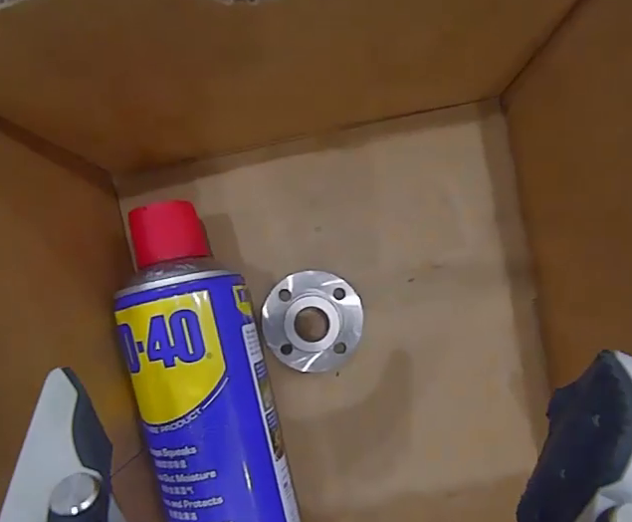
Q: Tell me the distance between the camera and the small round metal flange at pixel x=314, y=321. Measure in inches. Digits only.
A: 10.3
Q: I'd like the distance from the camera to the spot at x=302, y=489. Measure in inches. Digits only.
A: 10.2
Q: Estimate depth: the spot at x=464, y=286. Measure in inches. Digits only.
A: 10.3
